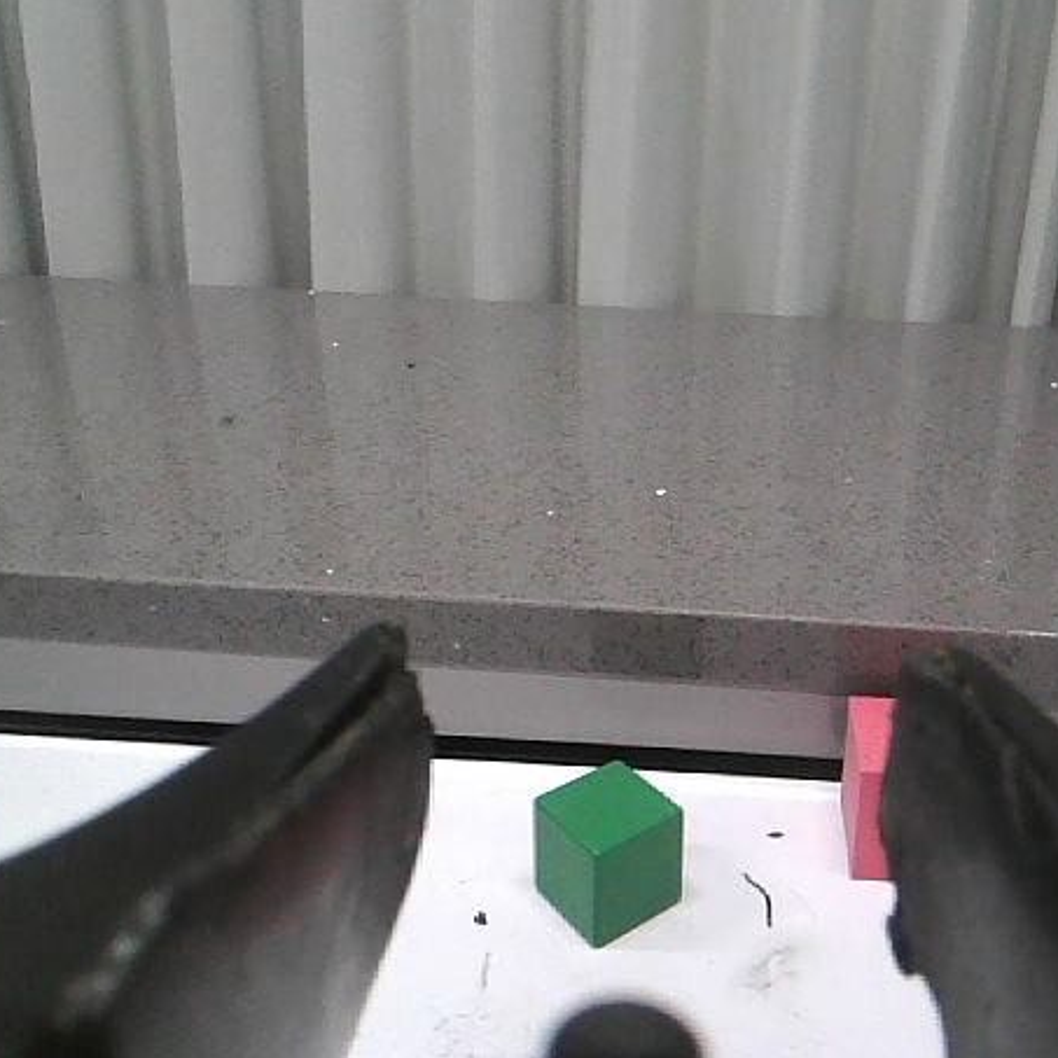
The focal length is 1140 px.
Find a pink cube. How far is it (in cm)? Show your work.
Position in the image: (867, 748)
Edges: (864, 877), (869, 697)
Apparent size = sqrt((869 - 864)**2 + (877 - 697)**2) = 180 px
Actual size ~ 8.2 cm
Distance from the camera = focal length * actual size / apparent size = 1140 * 8.2 / 180 = 51.9 cm
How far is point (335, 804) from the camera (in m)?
0.087
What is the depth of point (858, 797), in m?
0.524
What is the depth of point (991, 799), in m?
0.091
